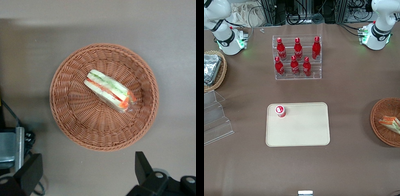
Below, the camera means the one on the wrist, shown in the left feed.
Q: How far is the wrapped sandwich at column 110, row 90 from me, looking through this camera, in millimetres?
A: 365
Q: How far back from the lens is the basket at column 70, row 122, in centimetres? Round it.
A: 47
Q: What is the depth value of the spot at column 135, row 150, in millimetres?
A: 494
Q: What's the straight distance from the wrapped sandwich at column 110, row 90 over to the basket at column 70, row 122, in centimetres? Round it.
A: 18
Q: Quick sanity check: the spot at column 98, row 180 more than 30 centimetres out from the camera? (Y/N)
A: Y
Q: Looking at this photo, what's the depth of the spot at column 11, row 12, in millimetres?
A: 476
